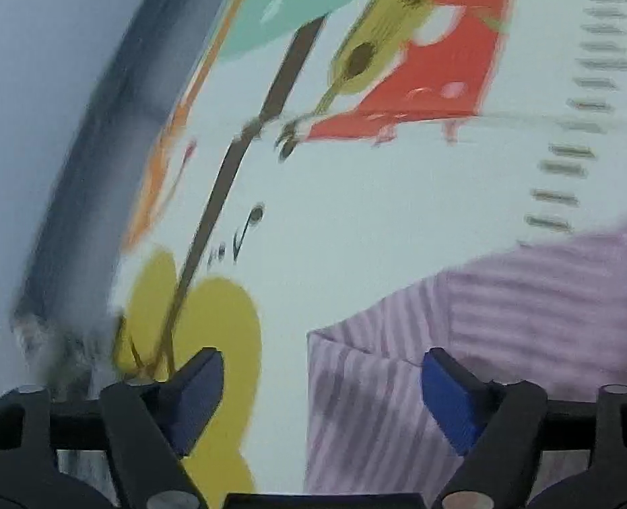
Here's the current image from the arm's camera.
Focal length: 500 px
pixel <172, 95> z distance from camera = 152 centimeters.
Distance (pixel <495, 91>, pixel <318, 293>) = 14 centimeters.
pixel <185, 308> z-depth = 35 centimeters.
